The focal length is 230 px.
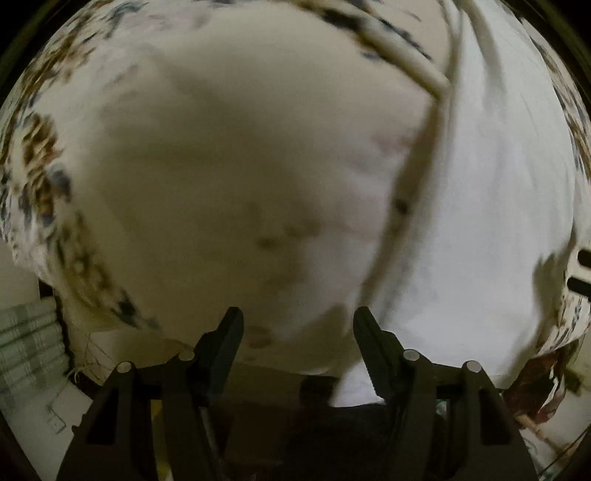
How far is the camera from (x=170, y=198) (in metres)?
0.105

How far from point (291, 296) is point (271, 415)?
9.9 cm

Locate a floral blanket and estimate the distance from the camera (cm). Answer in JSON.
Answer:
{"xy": [229, 178], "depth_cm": 10.5}

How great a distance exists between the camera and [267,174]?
0.105 meters

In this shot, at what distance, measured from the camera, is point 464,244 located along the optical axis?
10.4 centimetres

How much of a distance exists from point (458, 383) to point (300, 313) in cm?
8.6

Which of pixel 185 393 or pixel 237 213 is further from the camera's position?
pixel 237 213

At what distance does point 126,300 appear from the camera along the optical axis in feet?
0.381

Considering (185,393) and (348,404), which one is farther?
(348,404)

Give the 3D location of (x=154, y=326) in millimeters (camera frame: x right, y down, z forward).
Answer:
(-91, 52, 121)

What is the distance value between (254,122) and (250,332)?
0.112 m

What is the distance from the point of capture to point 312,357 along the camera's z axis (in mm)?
122

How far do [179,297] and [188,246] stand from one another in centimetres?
3.2

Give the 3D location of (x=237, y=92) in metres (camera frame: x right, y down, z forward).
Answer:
(-0.028, -0.077, 0.092)

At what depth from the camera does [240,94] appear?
9.2 cm

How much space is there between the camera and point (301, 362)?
0.403 ft

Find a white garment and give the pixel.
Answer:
(491,207)

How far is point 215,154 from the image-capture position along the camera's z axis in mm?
101

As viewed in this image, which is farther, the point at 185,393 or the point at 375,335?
the point at 375,335
